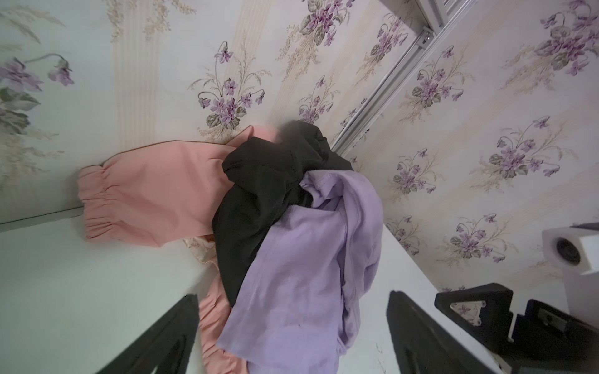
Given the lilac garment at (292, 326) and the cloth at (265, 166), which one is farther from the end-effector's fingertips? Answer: The cloth
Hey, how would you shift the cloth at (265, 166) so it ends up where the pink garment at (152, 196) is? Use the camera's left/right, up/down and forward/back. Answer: Left by 12.9 cm, down by 3.8 cm, back by 5.3 cm
